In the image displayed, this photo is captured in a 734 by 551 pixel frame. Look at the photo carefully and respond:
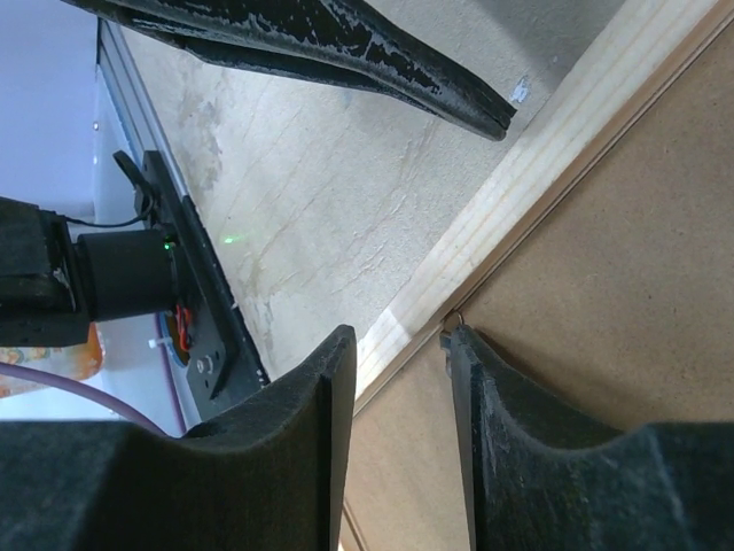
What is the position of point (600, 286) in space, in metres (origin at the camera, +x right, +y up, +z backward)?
(0.058, -0.003, -0.120)

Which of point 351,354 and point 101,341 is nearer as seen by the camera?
point 351,354

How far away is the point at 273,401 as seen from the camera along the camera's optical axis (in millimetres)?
89

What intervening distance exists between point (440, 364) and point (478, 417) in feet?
0.257

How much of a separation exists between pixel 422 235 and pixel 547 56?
0.071 metres

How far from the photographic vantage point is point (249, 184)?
0.291 metres

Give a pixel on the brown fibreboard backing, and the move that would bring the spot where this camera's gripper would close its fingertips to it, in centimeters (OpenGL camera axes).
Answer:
[716,230], offset (6.2, 2.7, 5.1)

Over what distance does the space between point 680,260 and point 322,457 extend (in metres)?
0.086

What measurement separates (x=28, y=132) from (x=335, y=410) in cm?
61.9

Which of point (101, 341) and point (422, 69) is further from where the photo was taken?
point (101, 341)

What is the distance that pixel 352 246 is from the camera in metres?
0.212

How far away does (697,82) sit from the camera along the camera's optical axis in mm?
95

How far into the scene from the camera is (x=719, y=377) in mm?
100

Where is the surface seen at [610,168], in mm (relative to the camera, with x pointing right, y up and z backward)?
(56, 25, -111)

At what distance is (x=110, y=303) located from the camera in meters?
0.348

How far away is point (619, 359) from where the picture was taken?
0.386 ft

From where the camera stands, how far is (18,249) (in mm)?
307

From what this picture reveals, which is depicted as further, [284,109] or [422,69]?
[284,109]
